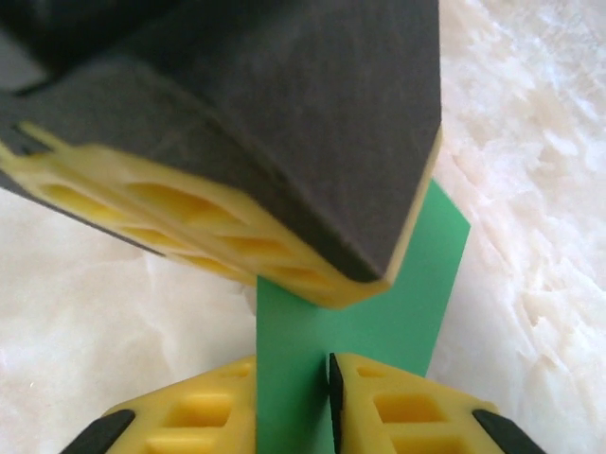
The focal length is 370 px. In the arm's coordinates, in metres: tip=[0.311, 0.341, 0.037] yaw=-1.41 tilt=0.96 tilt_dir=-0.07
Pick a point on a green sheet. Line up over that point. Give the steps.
Green sheet: at (392, 328)
Going straight down, the gripper lands at: (305, 371)
Offset right in the image ≈ 0.033 m
Offset up in the image ≈ 0.015 m
Image right, in the arm's axes = (cos(yaw), sin(yaw)) = (cos(-1.41), sin(-1.41)) = (0.160, -0.987)
Image up, in the arm's axes = (-sin(yaw), cos(yaw)) = (0.987, 0.160)
Move = offset right × image right + offset up × image up = 0.033 × (0.160, -0.987) + 0.015 × (0.987, 0.160) = (0.020, -0.030) m
New position = tip + move = (0.311, 0.341) + (0.020, -0.030) = (0.331, 0.311) m
Length of the move = √(0.020² + (-0.030)²) = 0.036 m
Lined up to begin with (within 0.02 m)? 0.036 ≥ 0.02, so no
